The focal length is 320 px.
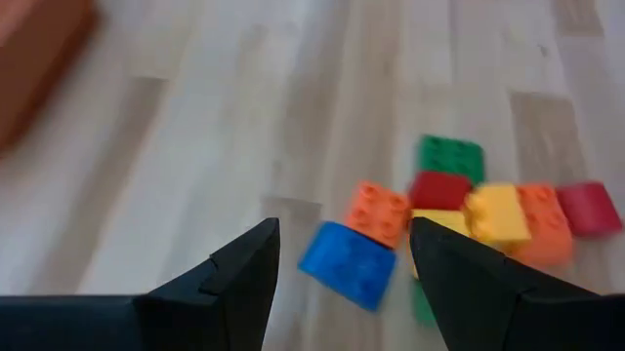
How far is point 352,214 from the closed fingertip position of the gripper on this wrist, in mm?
77

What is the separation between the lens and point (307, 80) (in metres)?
0.249

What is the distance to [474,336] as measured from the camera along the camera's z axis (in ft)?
0.234

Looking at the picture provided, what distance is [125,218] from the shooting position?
0.199 metres

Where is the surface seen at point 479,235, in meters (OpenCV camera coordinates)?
(0.091, 0.032, 0.175)

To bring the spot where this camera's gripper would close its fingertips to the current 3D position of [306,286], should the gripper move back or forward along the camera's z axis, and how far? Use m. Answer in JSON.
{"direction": "forward", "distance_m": 0.074}

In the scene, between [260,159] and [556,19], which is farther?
[556,19]

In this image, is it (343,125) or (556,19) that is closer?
(343,125)

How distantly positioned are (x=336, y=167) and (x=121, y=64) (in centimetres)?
19.3

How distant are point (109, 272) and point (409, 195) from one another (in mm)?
188

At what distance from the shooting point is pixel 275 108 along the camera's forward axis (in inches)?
9.32

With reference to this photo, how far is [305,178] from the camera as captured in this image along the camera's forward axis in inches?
8.38

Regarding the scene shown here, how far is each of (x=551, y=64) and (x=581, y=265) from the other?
0.166 metres

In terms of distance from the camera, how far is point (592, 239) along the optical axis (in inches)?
7.77

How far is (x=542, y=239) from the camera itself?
0.178m

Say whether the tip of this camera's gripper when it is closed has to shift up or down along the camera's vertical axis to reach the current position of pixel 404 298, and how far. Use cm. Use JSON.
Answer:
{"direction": "down", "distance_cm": 5.1}

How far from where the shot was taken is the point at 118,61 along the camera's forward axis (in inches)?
9.97

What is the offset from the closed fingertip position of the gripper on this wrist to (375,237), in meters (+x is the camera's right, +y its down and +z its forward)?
(0.024, 0.014, 0.069)

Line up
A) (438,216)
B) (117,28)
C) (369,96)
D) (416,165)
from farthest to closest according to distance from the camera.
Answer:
1. (117,28)
2. (369,96)
3. (416,165)
4. (438,216)

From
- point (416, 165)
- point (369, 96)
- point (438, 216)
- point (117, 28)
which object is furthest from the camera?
point (117, 28)

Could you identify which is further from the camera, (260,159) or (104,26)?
(104,26)

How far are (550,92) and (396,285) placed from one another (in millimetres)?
200

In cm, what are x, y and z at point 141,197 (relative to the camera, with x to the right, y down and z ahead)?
(-11.4, 1.3, 20.5)

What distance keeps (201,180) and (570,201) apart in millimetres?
235

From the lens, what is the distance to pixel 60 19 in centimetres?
23.9

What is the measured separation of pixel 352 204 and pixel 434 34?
175mm

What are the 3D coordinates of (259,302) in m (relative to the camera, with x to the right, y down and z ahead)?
(-0.014, 0.032, 0.081)
